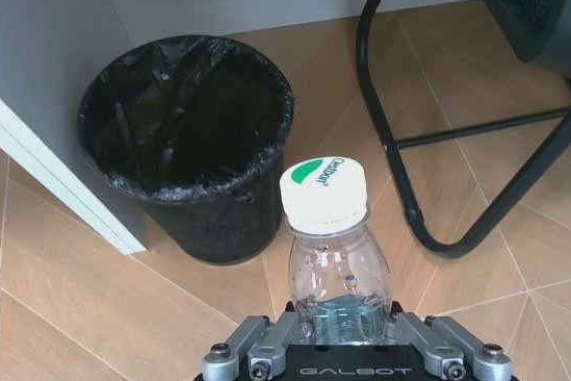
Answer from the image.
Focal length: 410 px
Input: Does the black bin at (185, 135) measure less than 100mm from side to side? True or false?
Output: False.
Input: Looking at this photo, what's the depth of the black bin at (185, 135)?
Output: 25in.
